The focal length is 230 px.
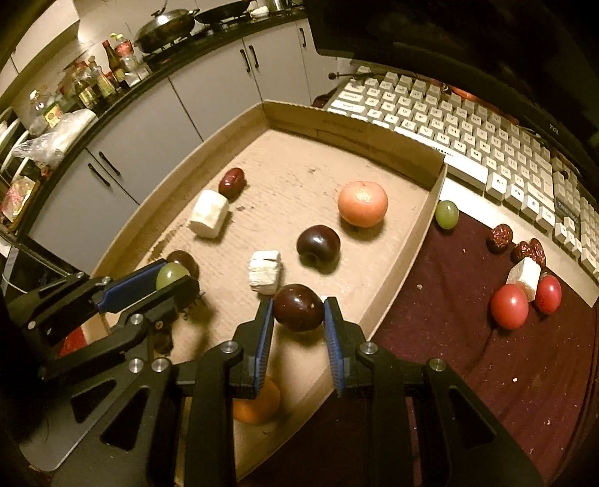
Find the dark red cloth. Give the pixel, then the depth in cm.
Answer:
[468,337], 12.2 cm

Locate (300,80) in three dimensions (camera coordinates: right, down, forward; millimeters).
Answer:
(24, -967, 1084)

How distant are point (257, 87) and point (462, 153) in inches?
41.94

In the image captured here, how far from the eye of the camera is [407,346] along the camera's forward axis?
0.427 ft

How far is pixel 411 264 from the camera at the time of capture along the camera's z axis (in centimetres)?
11.5

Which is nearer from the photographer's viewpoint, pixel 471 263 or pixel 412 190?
pixel 471 263

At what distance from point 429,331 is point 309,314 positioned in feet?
0.301

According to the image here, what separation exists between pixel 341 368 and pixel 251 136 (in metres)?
0.244

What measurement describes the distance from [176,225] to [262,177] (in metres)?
0.097

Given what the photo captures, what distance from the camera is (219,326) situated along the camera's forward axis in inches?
5.90

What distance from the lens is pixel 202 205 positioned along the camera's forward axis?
0.549ft

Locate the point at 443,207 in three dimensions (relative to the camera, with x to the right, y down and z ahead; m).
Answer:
(0.115, -0.031, 0.154)

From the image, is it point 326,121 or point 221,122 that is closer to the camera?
point 326,121

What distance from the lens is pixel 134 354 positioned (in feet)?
0.234

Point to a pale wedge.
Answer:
[524, 277]

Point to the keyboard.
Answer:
(449,123)

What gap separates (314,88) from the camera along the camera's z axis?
1.208 meters

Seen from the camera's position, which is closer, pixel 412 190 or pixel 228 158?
pixel 412 190

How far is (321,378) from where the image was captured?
0.125 m

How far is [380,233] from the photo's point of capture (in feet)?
0.541

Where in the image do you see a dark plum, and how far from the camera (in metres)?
[299, 308], 0.107 metres
